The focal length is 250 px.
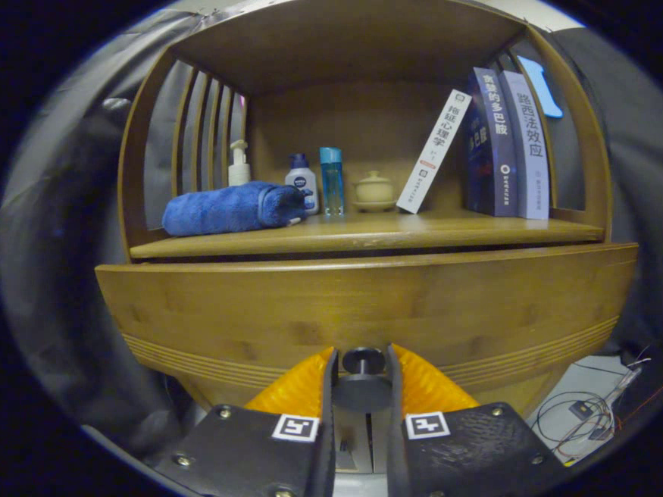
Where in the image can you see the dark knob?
(363, 359)

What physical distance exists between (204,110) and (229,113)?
0.094 meters

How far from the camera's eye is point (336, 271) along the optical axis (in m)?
0.163

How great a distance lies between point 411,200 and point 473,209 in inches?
4.85

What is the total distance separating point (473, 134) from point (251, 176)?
475mm

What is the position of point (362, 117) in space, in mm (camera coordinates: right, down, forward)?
(58, -335, 481)

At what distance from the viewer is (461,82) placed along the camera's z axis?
1.312ft

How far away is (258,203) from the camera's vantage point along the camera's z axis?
26.0cm

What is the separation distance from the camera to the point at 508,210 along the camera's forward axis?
25.7 cm

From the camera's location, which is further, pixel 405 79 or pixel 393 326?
pixel 405 79

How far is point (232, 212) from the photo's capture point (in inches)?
10.24

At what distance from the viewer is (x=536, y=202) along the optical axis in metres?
0.220

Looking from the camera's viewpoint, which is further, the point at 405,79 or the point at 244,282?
the point at 405,79

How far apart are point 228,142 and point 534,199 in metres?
0.544

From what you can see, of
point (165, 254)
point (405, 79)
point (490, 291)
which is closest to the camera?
point (490, 291)

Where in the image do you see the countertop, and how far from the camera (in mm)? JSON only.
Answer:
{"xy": [367, 236], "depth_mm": 185}

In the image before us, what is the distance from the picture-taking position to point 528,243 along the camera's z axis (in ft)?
0.531

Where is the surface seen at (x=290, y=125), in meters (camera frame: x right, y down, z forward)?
(-0.105, -0.327, 0.509)

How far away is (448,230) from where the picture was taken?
0.585 ft
